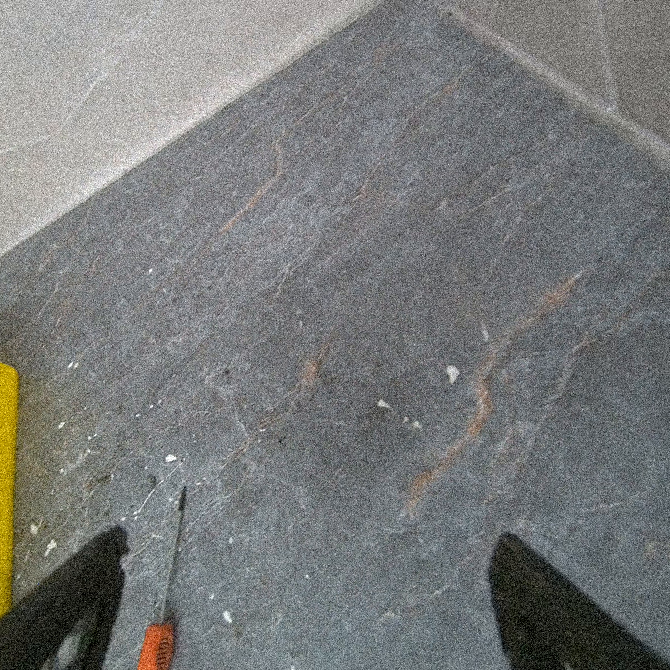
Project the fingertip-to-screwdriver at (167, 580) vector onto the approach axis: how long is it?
0.089 m.

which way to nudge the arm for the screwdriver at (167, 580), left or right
Left.

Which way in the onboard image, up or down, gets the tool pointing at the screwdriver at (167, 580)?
Down.

